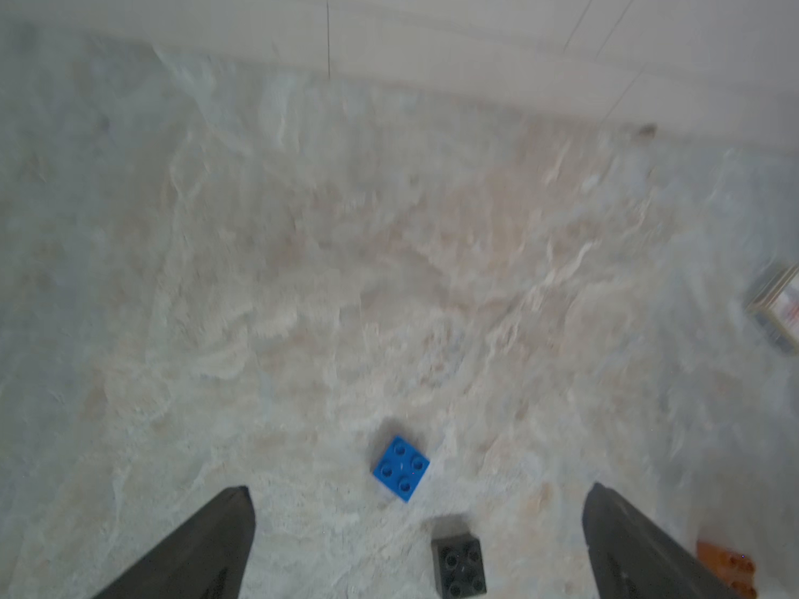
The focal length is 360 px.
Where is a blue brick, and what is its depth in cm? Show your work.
Pixel: (400, 467)
Edge pixels: (382, 455), (420, 481)
Size in the image = sqrt((420 - 382)**2 + (481 - 455)**2) = 46 px
Actual size ~ 3.1 cm
Distance = focal length * actual size / size in the image = 360 * 3.1 / 46 = 24.3 cm
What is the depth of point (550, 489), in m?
0.289
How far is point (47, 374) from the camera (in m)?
0.245
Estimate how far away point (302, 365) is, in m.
0.281
